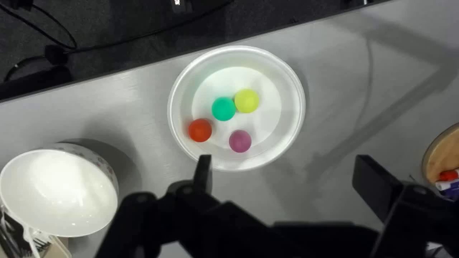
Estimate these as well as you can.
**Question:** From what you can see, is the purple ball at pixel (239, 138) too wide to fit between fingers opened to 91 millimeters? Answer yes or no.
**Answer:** No.

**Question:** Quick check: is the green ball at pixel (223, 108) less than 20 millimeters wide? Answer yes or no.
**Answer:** No.

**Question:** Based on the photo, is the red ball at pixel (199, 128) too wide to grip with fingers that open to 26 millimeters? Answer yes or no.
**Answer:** Yes.

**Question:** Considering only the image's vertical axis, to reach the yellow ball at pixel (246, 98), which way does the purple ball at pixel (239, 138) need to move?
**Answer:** Up.

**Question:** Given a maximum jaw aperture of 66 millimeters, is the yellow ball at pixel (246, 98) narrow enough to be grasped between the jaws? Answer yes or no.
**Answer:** Yes.

